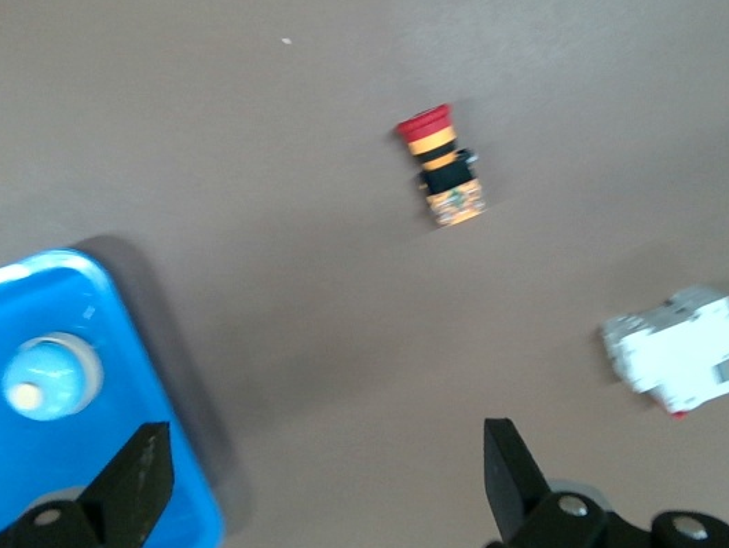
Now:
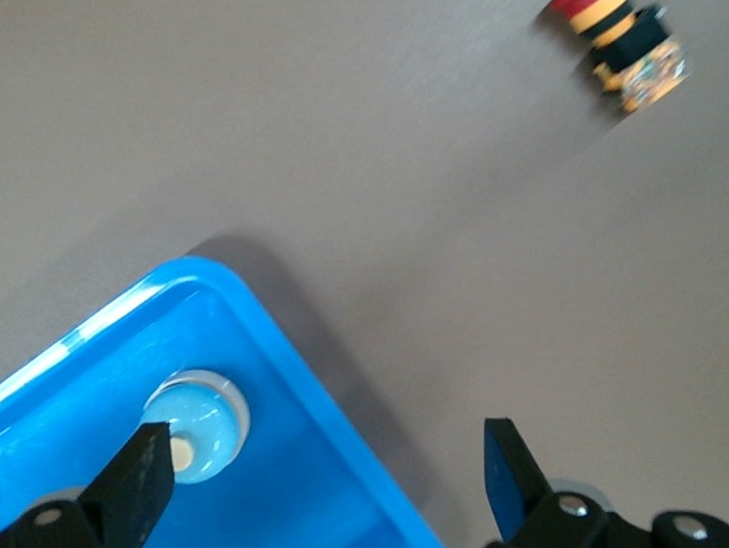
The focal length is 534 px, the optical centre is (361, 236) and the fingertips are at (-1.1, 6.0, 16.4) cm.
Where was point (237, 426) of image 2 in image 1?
[87, 386]
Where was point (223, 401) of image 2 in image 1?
[81, 364]
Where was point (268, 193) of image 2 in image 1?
[152, 212]
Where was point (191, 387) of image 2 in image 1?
[56, 348]
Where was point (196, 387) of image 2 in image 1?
[60, 348]
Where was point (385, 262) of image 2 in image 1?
[230, 288]
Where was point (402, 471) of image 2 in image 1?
[208, 452]
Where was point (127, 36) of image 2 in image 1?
[67, 62]
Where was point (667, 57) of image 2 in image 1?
[470, 193]
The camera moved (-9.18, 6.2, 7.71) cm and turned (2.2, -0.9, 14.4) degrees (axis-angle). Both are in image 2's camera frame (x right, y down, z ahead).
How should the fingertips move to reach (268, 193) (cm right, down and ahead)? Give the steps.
In image 1: (152, 212)
Lens distortion: small
With the camera's turn undone = (152, 212) rotated by (-2.2, 0.9, -14.4) degrees = (165, 284)
Shift in x = 165 - 268 = -103 px
Pixels from centre = 165 - 361 = -196 px
Depth = (focal length * move right - pixels from centre * move ahead) / shift = (534 * (-9.18) - (-196) * 7.71) / (-103) = (-4902.12 - (-1511.16)) / (-103) = -3390.96 / (-103) = 32.9 cm
Right of the camera = (x - centre x) * depth / focal length = (268 - 361) * 32.9 / 534 = -5.7 cm
Down from the camera = (y - centre y) * depth / focal length = (193 - 236) * 32.9 / 534 = -2.6 cm
From the fingertips = (right, down, depth) - fingertips = (-5.7, -2.6, 32.9) - (-1.1, 6.0, 16.4) = (-4.6, -8.6, 16.5) cm
Between the fingers? no
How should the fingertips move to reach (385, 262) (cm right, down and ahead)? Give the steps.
In image 1: (230, 288)
Lens distortion: small
With the camera's turn undone = (230, 288) rotated by (-2.2, 0.9, -14.4) degrees = (258, 338)
Shift in x = 258 - 385 = -127 px
Pixels from centre = 258 - 361 = -103 px
Depth = (focal length * move right - pixels from centre * move ahead) / shift = (534 * (-9.18) - (-103) * 7.71) / (-127) = (-4902.12 - (-794.13)) / (-127) = -4107.99 / (-127) = 32.3 cm
Right of the camera = (x - centre x) * depth / focal length = (385 - 361) * 32.3 / 534 = 1.5 cm
Down from the camera = (y - centre y) * depth / focal length = (262 - 236) * 32.3 / 534 = 1.6 cm
From the fingertips = (right, down, depth) - fingertips = (1.5, 1.6, 32.3) - (-1.1, 6.0, 16.4) = (2.6, -4.4, 15.9) cm
Between the fingers? no
